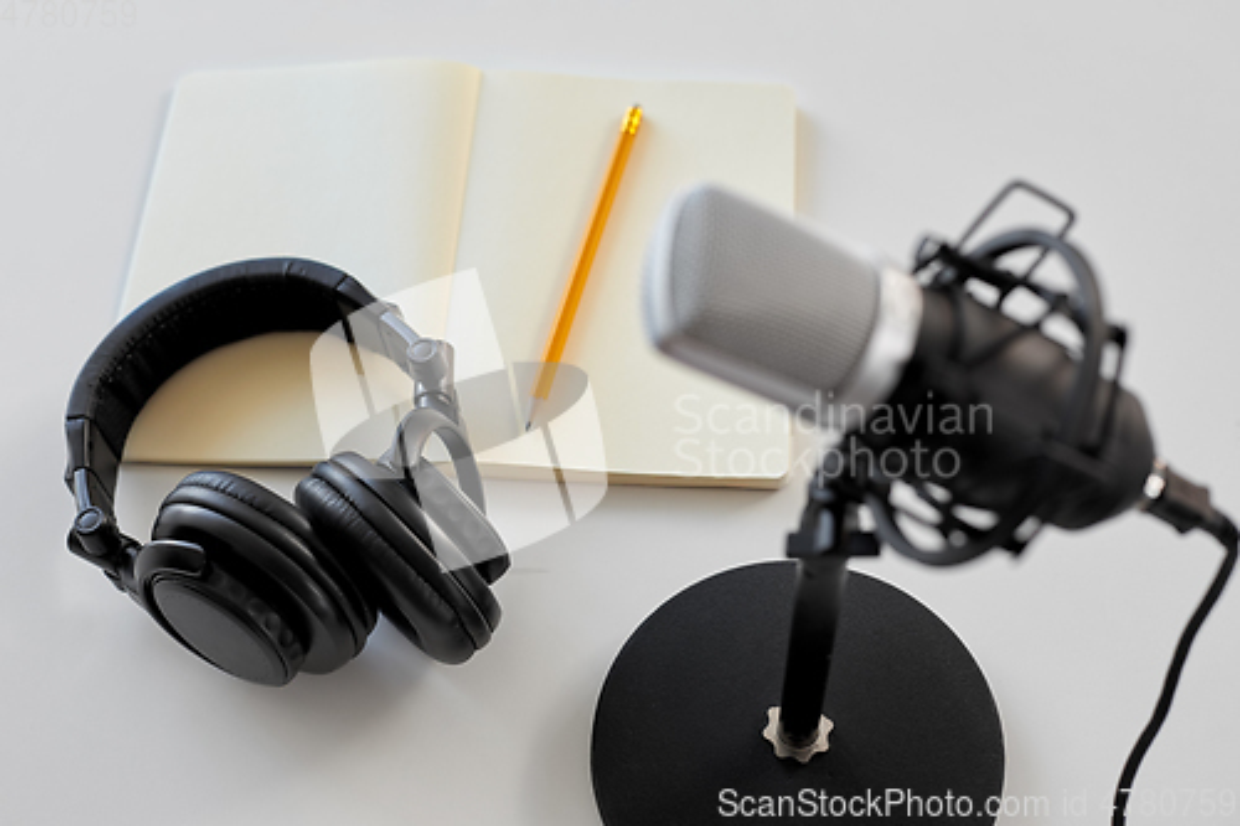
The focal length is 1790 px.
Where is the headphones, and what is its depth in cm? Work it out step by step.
Location: (269, 541)
Opposite edges: (105, 338), (472, 651)
Size in pixels = sqrt((472 - 105)^2 + (651 - 338)^2) = 482 px
True size: about 19.8 cm
Distance from the camera = focal length * true size / size in pixels = 1790 * 19.8 / 482 = 73.5 cm
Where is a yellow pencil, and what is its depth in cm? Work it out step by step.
Location: (584, 261)
Opposite edges: (527, 427), (638, 107)
Size in pixels = sqrt((638 - 527)^2 + (427 - 107)^2) = 339 px
True size: about 16.3 cm
Distance from the camera = focal length * true size / size in pixels = 1790 * 16.3 / 339 = 86.1 cm
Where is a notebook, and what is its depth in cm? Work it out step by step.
Location: (457, 214)
Opposite edges: (145, 224), (789, 209)
Size in pixels = sqrt((789 - 145)^2 + (224 - 209)^2) = 644 px
True size: about 32.9 cm
Distance from the camera = focal length * true size / size in pixels = 1790 * 32.9 / 644 = 91.4 cm
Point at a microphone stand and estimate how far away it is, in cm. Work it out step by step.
Location: (804, 668)
Opposite edges: (596, 713), (988, 688)
Size in pixels = sqrt((988 - 596)^2 + (713 - 688)^2) = 393 px
True size: about 16.7 cm
Distance from the camera = focal length * true size / size in pixels = 1790 * 16.7 / 393 = 76.1 cm
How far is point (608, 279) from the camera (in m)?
0.888
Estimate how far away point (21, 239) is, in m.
0.930
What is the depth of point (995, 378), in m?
0.593
